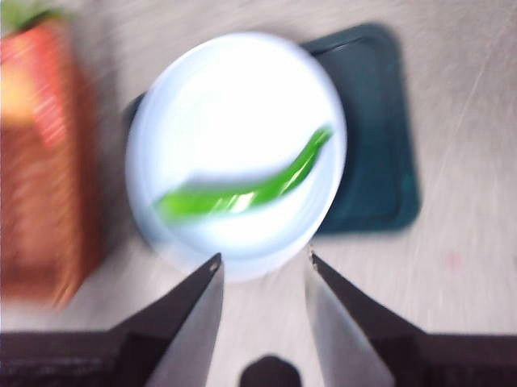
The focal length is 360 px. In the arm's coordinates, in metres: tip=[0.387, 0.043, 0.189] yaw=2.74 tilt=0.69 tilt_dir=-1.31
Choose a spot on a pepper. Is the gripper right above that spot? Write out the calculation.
Pepper: pixel (241, 193)
Where the gripper would land: (366, 264)
Gap right in the picture ≈ -0.088 m
Gap up in the picture ≈ 0.053 m
Picture right, in the arm's axes = (cos(yaw), sin(yaw)) = (cos(2.74), sin(2.74)) = (-0.920, 0.391)
Picture up, in the arm's axes = (-sin(yaw), cos(yaw)) = (-0.391, -0.920)
Move = gap right × picture right + gap up × picture up = -0.088 × (-0.920, 0.391) + 0.053 × (-0.391, -0.920) = (0.060, -0.083) m
Goal = tip + move = (0.387, 0.043) + (0.060, -0.083) = (0.447, -0.040) m
Distance to move = √(0.060² + (-0.083)²) = 0.102 m
Lined up (within 0.02 m)? 0.102 ≥ 0.02, so no
